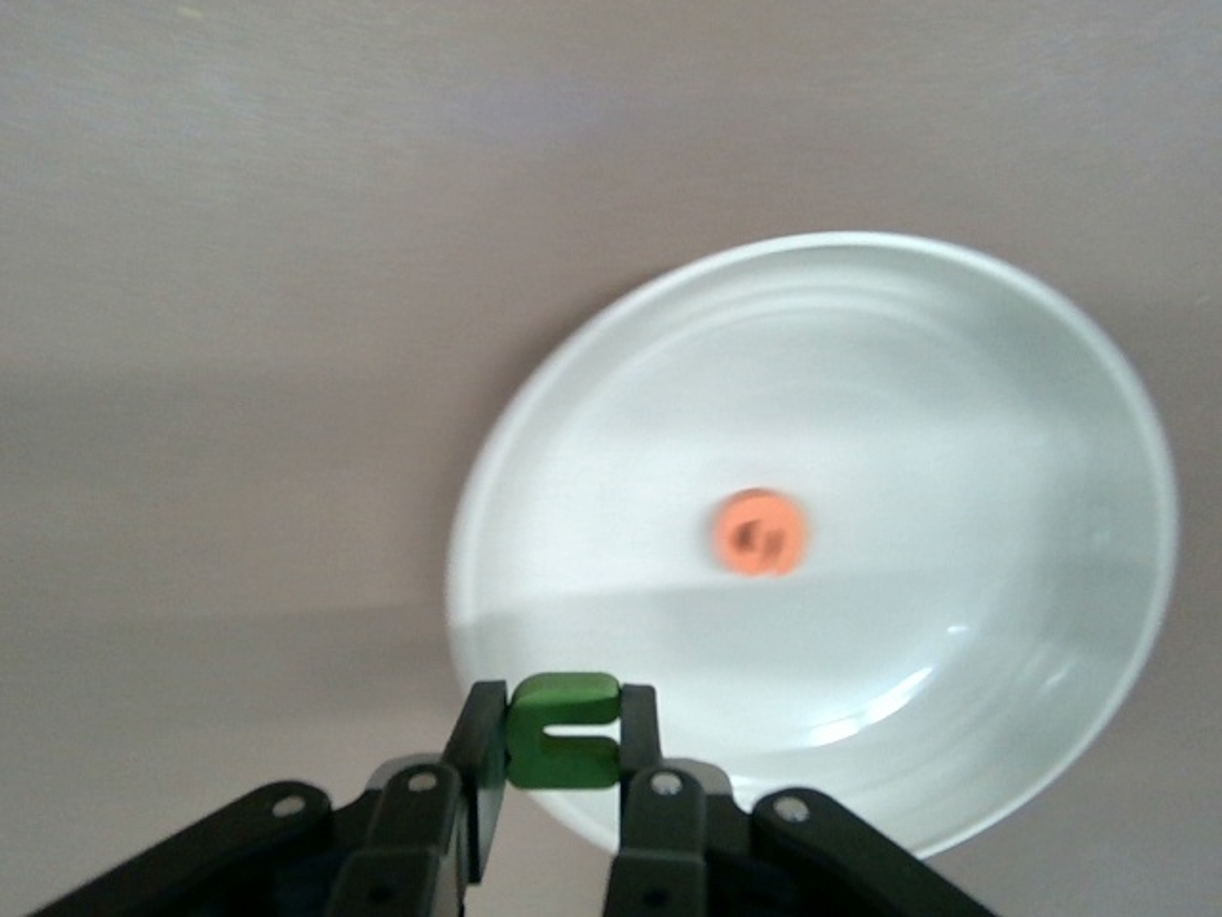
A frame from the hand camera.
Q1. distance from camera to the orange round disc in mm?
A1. 215 mm from the camera.

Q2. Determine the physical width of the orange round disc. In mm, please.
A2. Just about 27 mm.

